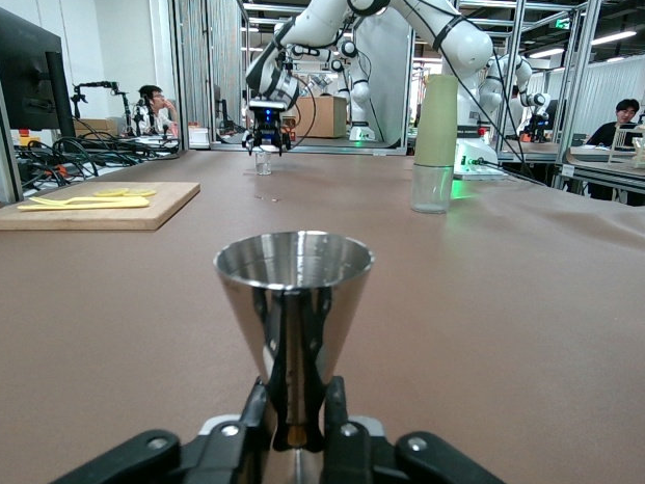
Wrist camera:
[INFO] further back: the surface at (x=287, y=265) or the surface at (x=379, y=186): surface at (x=379, y=186)
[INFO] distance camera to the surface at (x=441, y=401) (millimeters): 231
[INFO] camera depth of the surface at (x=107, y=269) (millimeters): 417
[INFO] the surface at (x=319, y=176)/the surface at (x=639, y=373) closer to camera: surface at (x=639, y=373)
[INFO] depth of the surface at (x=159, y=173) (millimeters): 1121
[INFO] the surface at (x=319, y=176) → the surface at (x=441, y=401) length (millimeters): 959
